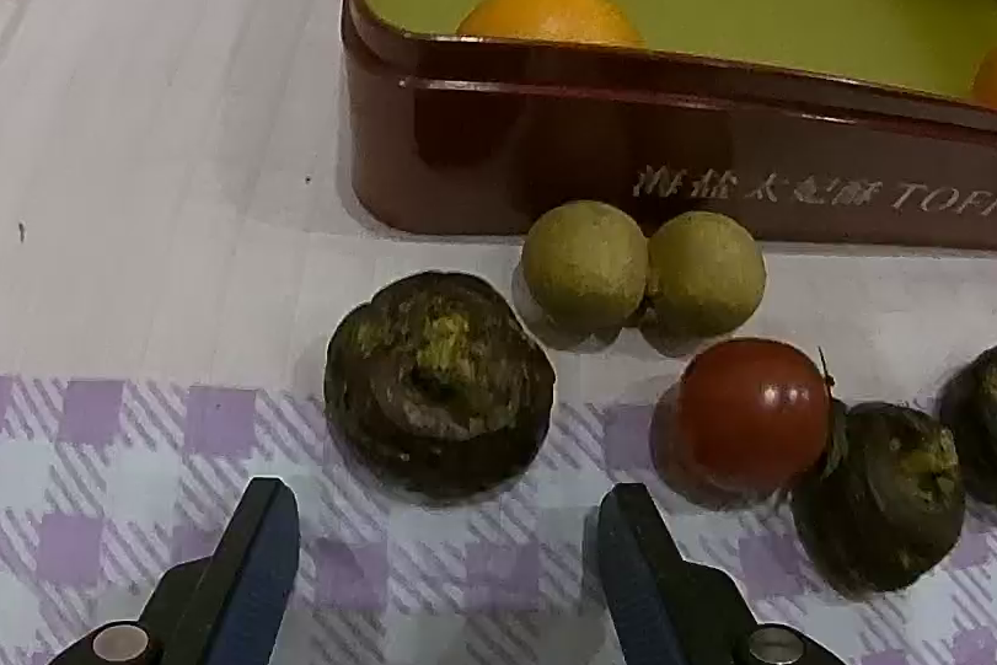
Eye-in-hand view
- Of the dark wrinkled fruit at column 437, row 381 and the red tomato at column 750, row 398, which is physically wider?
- the dark wrinkled fruit
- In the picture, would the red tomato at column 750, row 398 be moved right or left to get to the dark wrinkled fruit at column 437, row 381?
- left
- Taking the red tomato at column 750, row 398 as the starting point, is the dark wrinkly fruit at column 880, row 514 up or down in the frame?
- down
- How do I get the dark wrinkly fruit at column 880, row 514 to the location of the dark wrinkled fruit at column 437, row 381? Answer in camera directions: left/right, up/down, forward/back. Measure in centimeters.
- left 7.8 cm, up 2.5 cm, forward 0.2 cm
